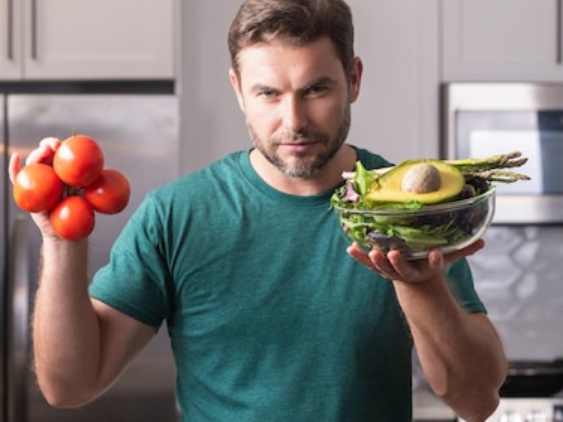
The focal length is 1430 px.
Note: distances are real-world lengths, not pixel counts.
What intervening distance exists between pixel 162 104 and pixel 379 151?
0.76 m

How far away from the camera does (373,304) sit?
6.73 ft

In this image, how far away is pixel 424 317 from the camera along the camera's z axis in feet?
6.15

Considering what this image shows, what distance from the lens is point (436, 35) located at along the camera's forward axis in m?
4.68

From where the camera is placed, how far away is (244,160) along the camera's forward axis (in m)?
2.19

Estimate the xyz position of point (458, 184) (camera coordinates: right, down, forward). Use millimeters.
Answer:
(218, -32, 1754)

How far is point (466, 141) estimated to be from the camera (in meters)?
4.63

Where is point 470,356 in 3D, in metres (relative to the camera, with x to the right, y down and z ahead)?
(0.26, 0.20, 1.97)

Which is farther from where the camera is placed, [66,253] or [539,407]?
[539,407]

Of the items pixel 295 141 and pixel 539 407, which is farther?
pixel 539 407

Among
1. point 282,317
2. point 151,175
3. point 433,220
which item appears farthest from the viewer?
point 151,175

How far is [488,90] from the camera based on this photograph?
15.2 ft

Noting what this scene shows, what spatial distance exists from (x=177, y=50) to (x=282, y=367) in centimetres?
256

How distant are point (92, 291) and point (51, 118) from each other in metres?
2.29

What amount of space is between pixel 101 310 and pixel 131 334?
0.18ft

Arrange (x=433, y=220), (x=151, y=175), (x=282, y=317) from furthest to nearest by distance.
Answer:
(x=151, y=175) > (x=282, y=317) > (x=433, y=220)

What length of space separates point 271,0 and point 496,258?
3.17 m

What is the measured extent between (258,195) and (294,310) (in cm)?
19

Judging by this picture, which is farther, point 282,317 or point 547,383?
point 547,383

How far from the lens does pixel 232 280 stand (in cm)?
208

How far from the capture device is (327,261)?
81.8 inches

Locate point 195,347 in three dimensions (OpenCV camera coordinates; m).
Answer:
(-0.13, 0.20, 2.08)

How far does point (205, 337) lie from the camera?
2071mm
